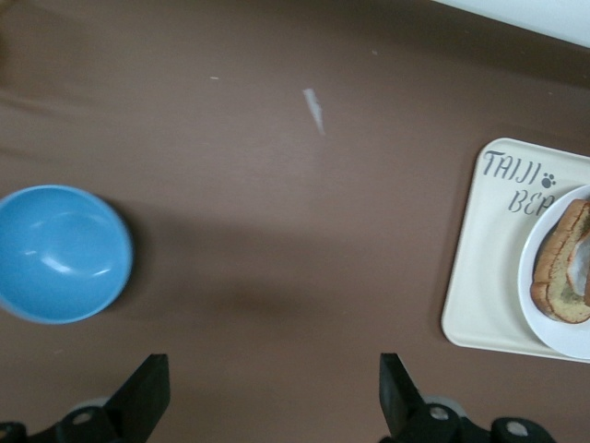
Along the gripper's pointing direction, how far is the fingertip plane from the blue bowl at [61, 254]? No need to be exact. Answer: 21cm
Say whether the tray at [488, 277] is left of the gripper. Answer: no
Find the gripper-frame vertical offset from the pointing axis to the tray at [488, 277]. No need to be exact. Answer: 3cm down
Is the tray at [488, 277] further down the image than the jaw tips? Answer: no
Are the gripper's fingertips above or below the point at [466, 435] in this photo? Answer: above
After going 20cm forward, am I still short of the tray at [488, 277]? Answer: yes
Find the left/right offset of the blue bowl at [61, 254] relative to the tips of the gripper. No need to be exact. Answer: 24cm to the left
